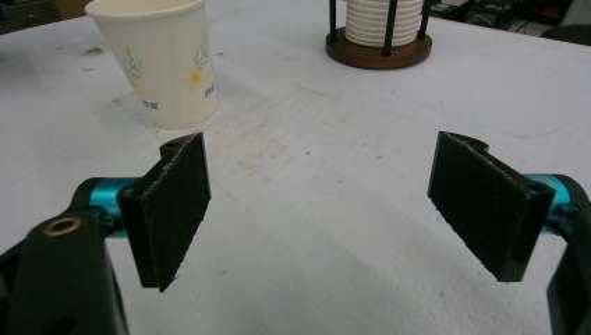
Input: What's the range from the camera to the surface at x=436, y=66? [m]
Output: approximately 0.282 metres
Input: Estimate how far the surface at x=515, y=177 lies from the surface at x=499, y=115 in the physical scene. [m]
Output: approximately 0.179 metres
Input: What's the range from the camera to the surface at x=499, y=115? [m]
Output: approximately 0.218 metres
Input: Guess how far the surface at x=515, y=177 is from the lens. [m]
Output: approximately 0.073 metres
